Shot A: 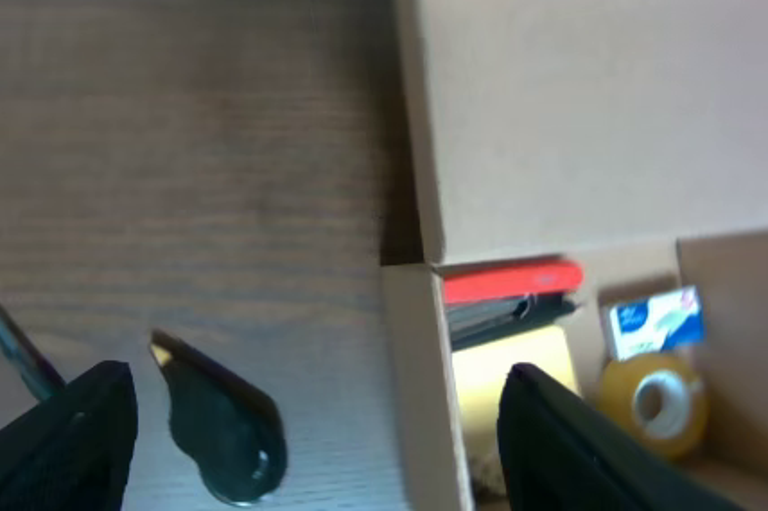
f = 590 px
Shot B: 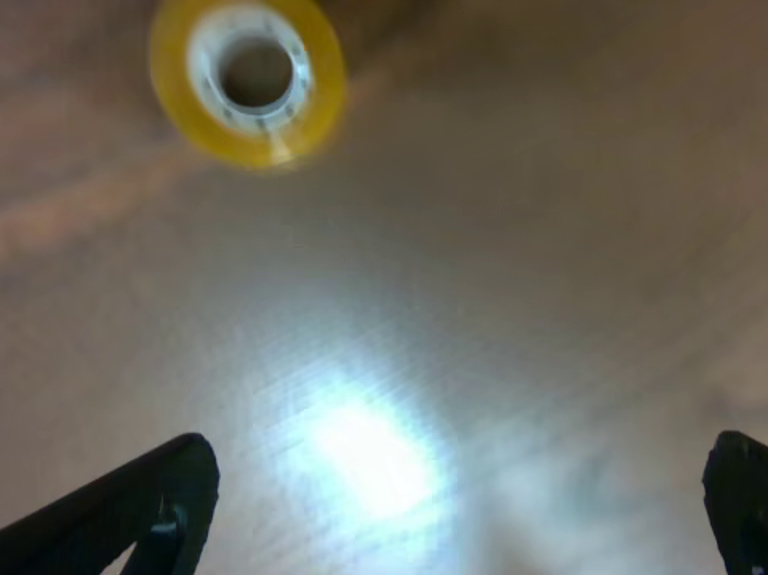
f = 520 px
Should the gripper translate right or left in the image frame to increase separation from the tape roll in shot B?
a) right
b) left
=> a
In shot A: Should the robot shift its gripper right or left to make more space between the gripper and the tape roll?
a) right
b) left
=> b
